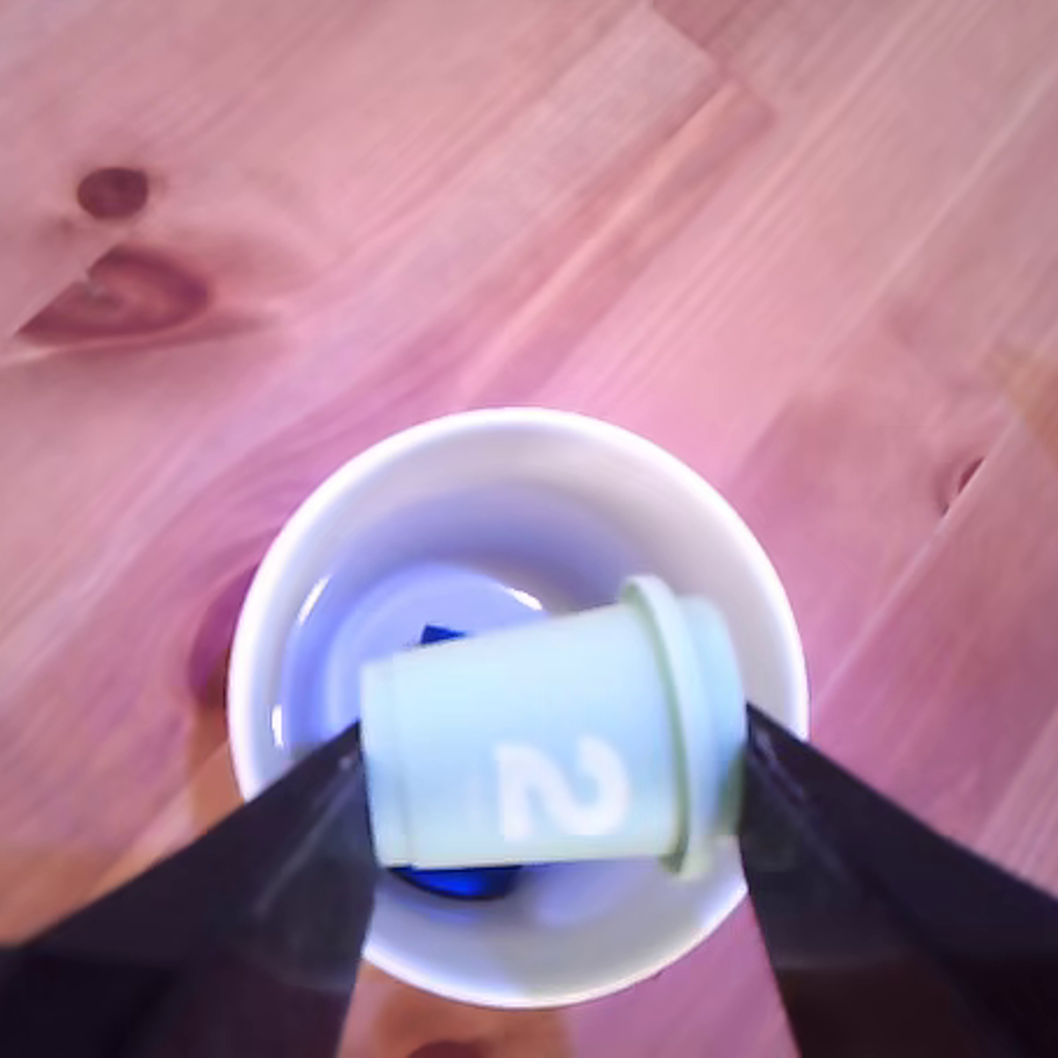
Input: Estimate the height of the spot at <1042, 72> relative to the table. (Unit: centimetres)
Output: 0.0
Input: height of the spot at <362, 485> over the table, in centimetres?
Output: 7.8
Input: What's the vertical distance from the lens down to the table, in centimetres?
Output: 22.7
